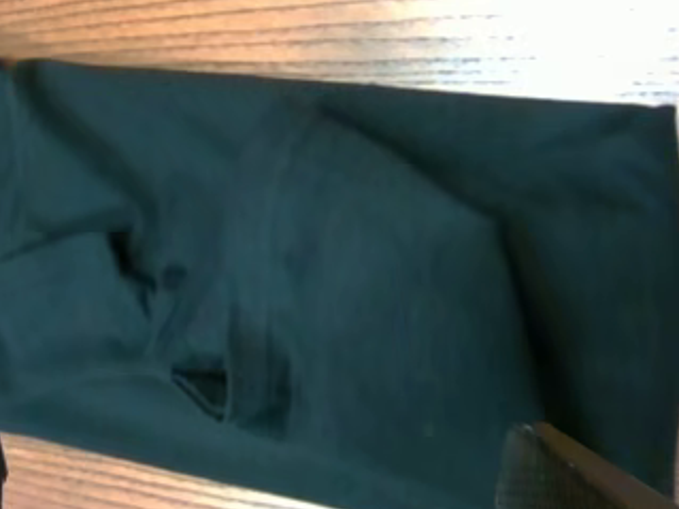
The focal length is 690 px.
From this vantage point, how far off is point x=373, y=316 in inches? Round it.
10
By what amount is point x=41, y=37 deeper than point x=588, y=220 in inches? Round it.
3
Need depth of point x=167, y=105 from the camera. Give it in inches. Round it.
13
